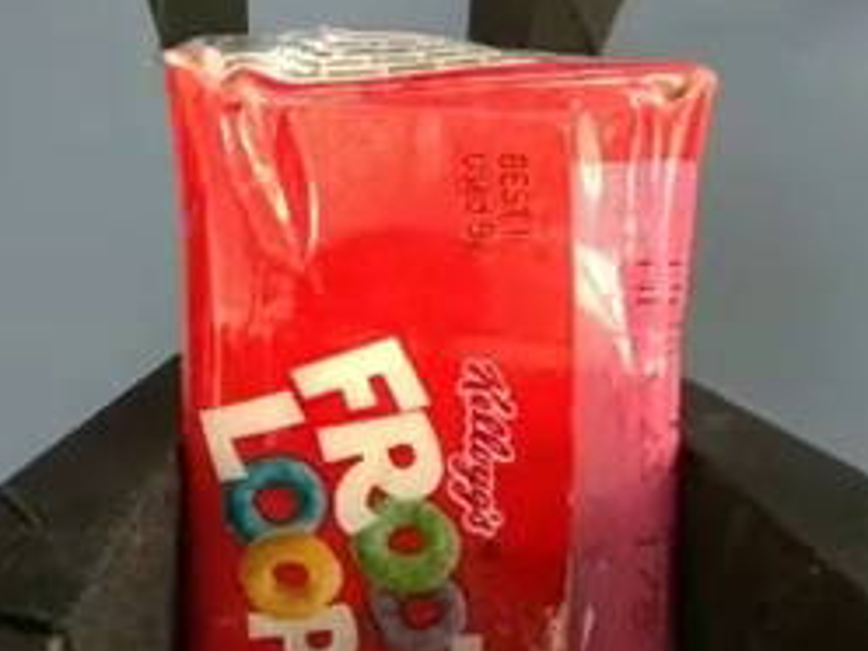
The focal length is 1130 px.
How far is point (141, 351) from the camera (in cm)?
35.8
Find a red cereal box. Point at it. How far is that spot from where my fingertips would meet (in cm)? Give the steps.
Where the fingertips would meet: pixel (437, 404), depth ≈ 10.9 cm
Red cereal box: pixel (439, 187), depth ≈ 8.5 cm
Forward = object depth - fingertip depth = 8.5 - 10.9 = -2.4 cm
Right of the fingertips ≈ -0.2 cm
Down from the fingertips ≈ -2.0 cm
Total distance = √(forward² + right² + down²) = √((-2.4)² + (-0.2)² + (-2.0)²) = 3.1 cm
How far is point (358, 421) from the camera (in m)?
0.086
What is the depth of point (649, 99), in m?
0.086
